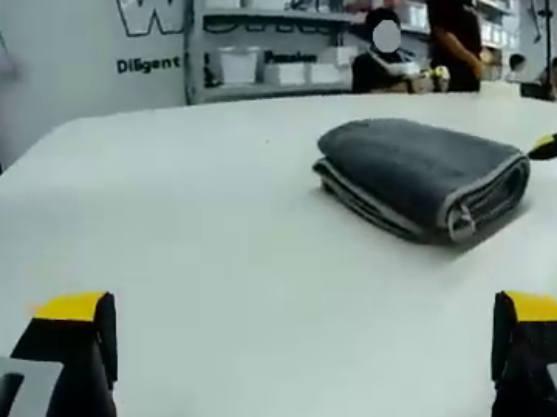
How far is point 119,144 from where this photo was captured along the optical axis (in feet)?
1.920

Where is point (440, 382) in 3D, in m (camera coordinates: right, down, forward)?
(0.077, 0.090, 0.133)

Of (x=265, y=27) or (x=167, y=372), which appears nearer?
(x=167, y=372)

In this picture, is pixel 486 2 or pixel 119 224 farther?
pixel 486 2

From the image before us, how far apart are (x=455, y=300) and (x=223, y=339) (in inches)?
5.67

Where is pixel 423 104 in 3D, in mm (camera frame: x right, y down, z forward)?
(511, -358, 1036)

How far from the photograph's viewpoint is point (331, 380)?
145 millimetres

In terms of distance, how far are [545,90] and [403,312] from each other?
7.748 ft

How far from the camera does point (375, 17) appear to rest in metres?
1.598

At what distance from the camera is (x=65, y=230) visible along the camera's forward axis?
0.273 m

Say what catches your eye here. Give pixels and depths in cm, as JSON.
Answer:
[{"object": "white table", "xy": [189, 247], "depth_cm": 26.0}]

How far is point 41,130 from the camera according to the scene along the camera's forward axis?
2086 mm

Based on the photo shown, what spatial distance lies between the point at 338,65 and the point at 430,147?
246.0 centimetres

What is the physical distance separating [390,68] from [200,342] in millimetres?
1725

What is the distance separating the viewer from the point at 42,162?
1.579 feet

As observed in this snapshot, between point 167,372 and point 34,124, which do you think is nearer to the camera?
point 167,372

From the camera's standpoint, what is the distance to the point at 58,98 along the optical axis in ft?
6.823

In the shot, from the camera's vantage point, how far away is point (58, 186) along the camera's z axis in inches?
14.93
